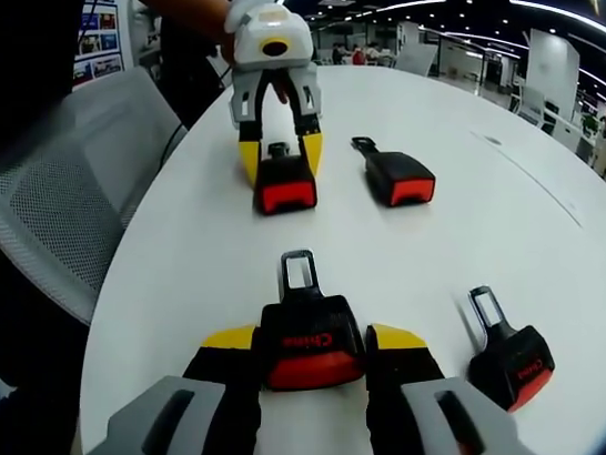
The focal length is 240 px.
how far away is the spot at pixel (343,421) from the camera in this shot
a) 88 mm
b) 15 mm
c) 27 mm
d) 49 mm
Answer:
a) 88 mm
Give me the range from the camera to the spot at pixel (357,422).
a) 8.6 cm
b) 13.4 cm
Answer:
a) 8.6 cm
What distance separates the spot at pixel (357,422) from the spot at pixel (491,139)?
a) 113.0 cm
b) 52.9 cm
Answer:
b) 52.9 cm
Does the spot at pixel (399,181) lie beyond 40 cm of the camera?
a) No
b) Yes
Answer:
a) No
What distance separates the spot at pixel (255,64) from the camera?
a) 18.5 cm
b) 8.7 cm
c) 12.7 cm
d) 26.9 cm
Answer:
a) 18.5 cm
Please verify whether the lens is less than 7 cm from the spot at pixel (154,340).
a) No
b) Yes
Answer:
a) No
